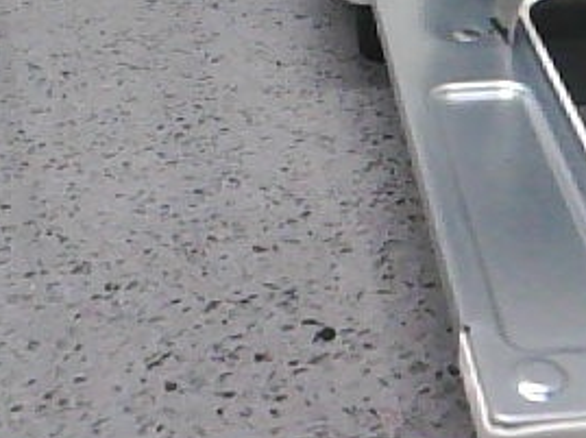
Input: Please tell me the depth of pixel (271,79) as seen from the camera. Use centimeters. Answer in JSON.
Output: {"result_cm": 29.4}
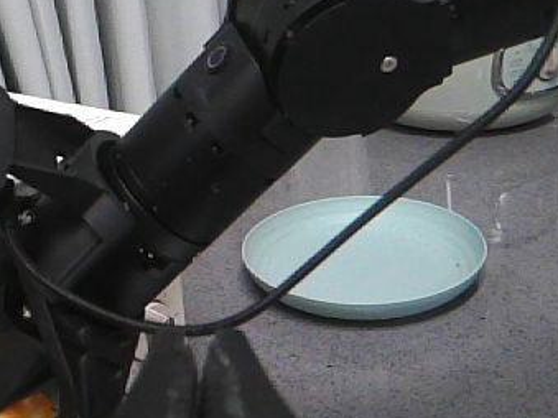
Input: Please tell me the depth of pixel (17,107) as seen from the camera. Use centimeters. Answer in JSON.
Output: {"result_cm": 28.7}
